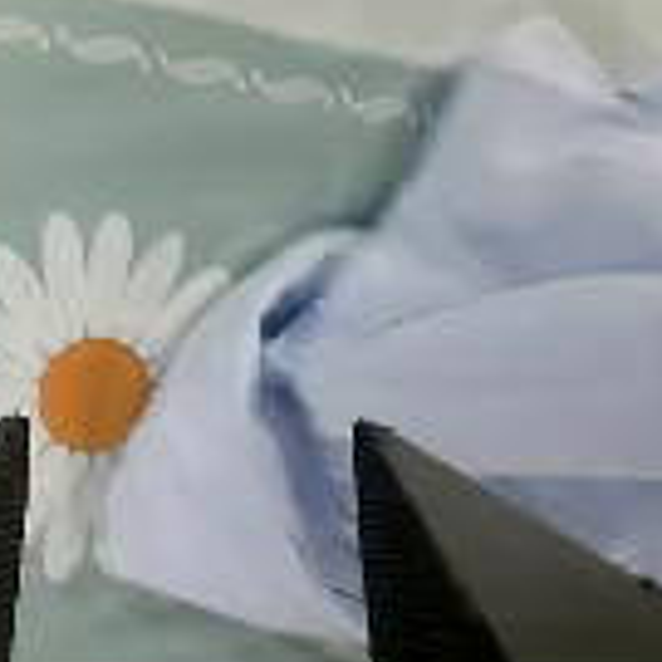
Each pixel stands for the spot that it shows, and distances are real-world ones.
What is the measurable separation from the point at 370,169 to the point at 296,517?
0.124 m

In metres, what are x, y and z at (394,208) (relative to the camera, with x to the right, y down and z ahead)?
(0.023, -0.044, 0.425)

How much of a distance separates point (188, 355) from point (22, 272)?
0.063 metres

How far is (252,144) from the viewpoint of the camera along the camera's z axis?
1.301 ft

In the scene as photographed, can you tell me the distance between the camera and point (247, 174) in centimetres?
39.7

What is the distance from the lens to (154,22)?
14.85 inches

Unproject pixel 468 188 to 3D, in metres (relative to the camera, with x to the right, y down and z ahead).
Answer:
(0.050, -0.052, 0.439)

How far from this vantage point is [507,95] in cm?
44.5

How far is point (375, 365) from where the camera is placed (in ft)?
1.355

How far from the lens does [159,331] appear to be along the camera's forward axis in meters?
0.385

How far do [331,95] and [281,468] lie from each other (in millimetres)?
130

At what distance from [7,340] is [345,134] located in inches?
5.45

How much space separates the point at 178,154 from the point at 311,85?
0.055 m

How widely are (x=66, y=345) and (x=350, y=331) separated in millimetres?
103

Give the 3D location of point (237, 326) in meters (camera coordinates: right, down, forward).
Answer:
(-0.031, -0.002, 0.398)

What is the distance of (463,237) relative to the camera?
439 millimetres

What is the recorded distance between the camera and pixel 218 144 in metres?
0.391

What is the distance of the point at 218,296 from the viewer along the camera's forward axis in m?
0.394
